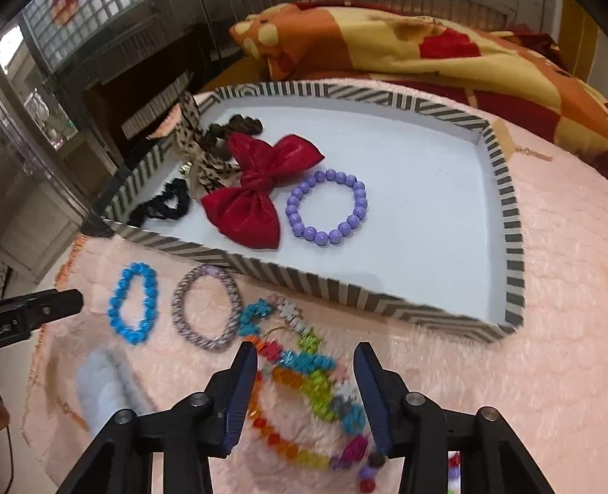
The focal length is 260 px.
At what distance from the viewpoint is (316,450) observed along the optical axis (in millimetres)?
111

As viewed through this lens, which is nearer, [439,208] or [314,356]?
[314,356]

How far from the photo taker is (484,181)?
19.7cm

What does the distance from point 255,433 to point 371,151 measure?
0.24m

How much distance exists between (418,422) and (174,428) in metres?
0.07

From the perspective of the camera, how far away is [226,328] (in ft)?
0.50

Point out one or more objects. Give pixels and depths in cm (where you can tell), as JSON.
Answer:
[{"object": "patterned blanket", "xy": [446, 54]}, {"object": "silver-lilac bangle", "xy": [207, 306]}, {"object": "striped tray", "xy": [328, 285], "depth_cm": 13.7}, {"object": "red bow", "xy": [258, 190], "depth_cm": 19.4}, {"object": "purple bead bracelet", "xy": [328, 207]}, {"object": "blue bead bracelet", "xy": [135, 300]}]

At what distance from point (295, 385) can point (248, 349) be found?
0.145ft

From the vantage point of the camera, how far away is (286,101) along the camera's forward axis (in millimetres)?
282

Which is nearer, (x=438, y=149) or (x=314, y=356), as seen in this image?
(x=314, y=356)

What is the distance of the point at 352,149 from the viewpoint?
0.755 feet

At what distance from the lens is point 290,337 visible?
0.15m

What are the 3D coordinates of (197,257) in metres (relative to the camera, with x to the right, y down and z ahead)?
(-0.077, 0.006, 0.178)

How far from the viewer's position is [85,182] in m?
1.41

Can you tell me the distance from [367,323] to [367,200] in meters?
0.09

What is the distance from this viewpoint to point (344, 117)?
262mm

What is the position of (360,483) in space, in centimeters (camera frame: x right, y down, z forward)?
(3.2, 12.7, 9.6)

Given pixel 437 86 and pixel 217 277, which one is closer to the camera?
pixel 217 277
